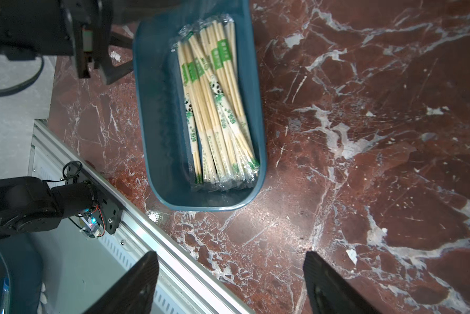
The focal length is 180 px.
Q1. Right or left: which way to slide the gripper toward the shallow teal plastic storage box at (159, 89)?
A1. left

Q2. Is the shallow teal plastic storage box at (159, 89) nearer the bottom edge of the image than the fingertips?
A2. no

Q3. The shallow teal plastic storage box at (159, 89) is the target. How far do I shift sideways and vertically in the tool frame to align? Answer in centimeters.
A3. left: 10.8 and up: 5.5

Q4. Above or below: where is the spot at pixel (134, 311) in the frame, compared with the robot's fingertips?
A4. below

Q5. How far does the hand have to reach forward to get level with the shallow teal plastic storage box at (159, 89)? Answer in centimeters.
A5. 21.4

